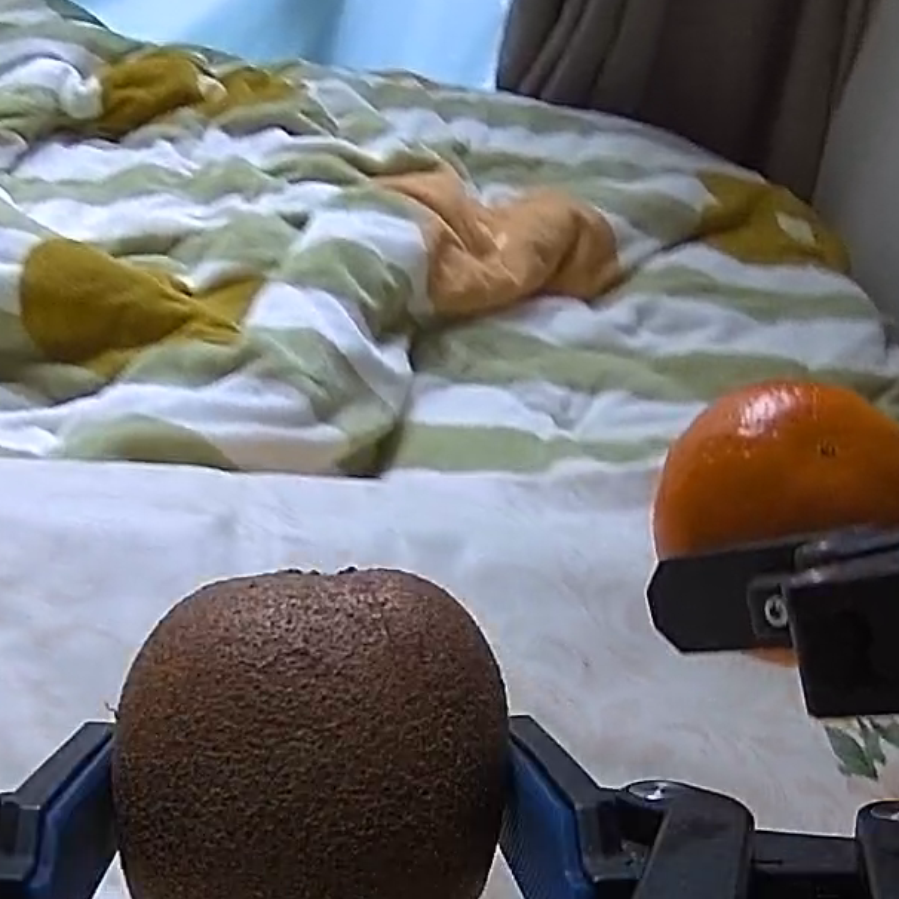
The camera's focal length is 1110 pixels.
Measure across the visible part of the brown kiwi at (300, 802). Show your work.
Physical size ≈ 4.6 cm
Edges: (115, 807), (508, 797)
Size in pixels = √((508 − 115)² + (807 − 797)²) = 393 px
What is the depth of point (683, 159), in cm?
116.8
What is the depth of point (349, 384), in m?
0.696
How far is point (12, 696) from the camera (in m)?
0.308
